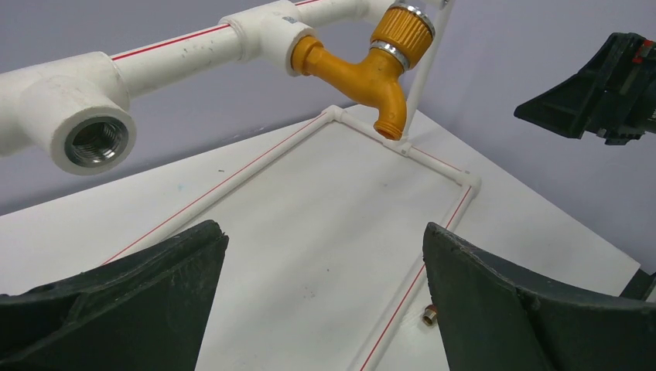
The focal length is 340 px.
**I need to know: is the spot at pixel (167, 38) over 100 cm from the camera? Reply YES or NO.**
NO

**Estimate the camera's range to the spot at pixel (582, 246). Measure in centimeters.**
It's 66.0 cm away.

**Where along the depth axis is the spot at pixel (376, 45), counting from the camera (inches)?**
Looks like 8.9 in.

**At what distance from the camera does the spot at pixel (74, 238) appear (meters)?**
The depth is 0.535 m.

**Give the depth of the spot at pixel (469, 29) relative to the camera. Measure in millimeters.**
Around 797 mm.

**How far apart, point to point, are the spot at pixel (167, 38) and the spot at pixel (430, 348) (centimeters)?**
About 63.5 cm apart.

